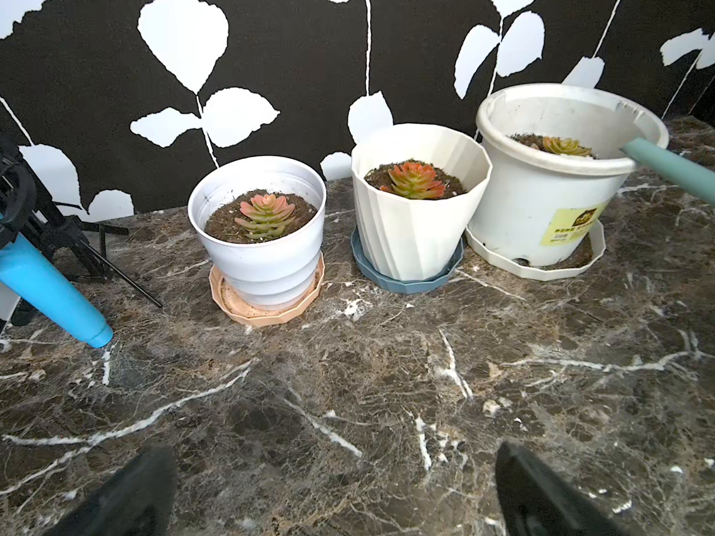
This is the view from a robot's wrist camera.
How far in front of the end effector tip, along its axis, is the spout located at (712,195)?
About 0.173 m
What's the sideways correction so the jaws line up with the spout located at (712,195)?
Right: 0.274 m
